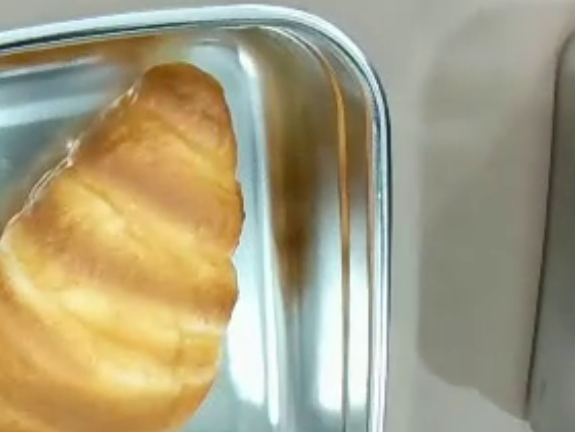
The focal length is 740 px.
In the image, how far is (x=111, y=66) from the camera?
185 millimetres

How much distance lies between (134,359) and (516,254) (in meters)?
0.148

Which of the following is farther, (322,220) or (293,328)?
(293,328)

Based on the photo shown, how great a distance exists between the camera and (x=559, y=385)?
0.252 meters

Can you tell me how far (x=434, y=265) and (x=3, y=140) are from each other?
144mm

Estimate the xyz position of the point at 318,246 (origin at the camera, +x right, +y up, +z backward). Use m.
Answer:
(0.008, -0.008, -0.199)

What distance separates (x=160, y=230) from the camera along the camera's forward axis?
17.2 cm

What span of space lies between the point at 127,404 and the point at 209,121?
0.237ft

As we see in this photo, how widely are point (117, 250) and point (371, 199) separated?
5.9cm

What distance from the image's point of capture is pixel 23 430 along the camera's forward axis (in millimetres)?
173

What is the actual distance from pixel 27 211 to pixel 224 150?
5.1 centimetres

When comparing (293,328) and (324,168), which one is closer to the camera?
(324,168)

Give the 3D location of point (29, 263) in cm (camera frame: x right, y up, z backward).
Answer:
(-6.0, -1.1, -16.5)

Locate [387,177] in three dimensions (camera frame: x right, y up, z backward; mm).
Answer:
(22, 9, -163)

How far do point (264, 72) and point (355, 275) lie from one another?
2.33 inches

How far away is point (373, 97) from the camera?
156mm

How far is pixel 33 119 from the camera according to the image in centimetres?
18.4

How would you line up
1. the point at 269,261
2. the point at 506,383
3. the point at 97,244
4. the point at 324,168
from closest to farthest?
the point at 97,244 < the point at 324,168 < the point at 269,261 < the point at 506,383

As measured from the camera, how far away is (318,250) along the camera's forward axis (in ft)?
0.654

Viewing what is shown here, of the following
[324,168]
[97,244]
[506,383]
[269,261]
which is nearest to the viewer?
[97,244]

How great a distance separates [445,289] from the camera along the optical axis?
252mm

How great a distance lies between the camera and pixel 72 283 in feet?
0.539

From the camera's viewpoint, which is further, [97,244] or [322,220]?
[322,220]
